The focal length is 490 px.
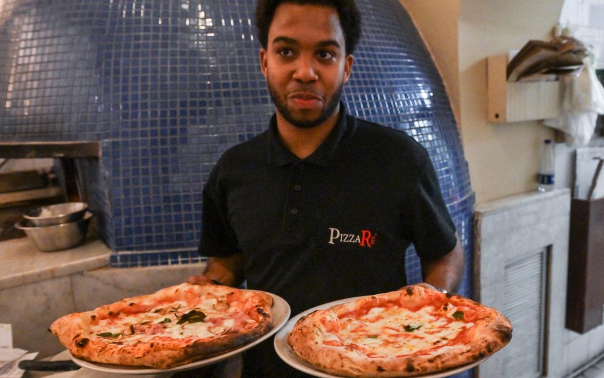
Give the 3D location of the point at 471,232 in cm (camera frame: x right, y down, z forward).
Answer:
(106, 27, 303)

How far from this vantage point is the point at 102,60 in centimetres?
238

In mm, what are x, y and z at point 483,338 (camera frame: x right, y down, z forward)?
(426, 351, 1139)

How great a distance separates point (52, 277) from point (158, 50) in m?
1.19

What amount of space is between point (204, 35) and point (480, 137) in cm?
187

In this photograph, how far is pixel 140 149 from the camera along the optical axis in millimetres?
2305

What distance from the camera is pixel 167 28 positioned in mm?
2418

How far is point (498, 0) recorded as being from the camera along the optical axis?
3.04 m

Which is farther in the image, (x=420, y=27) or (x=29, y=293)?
(x=420, y=27)

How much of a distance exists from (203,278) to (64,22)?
5.36 feet

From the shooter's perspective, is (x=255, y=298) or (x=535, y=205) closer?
(x=255, y=298)

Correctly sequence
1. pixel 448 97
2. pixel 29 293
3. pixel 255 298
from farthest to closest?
1. pixel 448 97
2. pixel 29 293
3. pixel 255 298

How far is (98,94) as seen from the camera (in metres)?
2.36

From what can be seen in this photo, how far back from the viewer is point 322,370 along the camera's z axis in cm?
112

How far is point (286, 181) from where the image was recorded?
1658mm

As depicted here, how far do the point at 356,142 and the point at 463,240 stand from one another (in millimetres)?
1557

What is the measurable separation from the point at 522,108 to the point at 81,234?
2771mm

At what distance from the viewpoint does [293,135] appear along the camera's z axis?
1.70 metres

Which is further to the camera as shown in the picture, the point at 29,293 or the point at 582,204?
the point at 582,204

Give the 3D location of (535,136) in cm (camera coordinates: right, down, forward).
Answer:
(170, -38, 353)

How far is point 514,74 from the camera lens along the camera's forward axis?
3037 mm

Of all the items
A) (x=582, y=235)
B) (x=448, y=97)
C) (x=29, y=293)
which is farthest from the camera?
(x=582, y=235)

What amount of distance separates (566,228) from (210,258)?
287 centimetres
